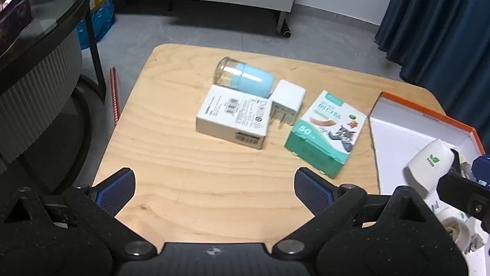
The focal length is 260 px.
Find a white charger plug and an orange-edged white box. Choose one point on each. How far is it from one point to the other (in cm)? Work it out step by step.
White charger plug: pixel (288, 102), depth: about 30.4 cm
Orange-edged white box: pixel (421, 114), depth: about 29.7 cm
Difference in the image plane: about 22.1 cm
Depth difference = 30.4 - 29.7 = 0.7 cm
Straight-line distance = sqrt(difference in the image plane^2 + depth difference^2) = sqrt(22.1^2 + 0.7^2) = 22.1 cm
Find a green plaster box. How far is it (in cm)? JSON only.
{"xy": [326, 133], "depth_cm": 26.4}
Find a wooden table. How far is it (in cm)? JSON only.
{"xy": [182, 173], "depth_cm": 25.1}
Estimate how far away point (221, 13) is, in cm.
140.9
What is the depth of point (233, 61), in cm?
31.7
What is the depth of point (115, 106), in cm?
59.0
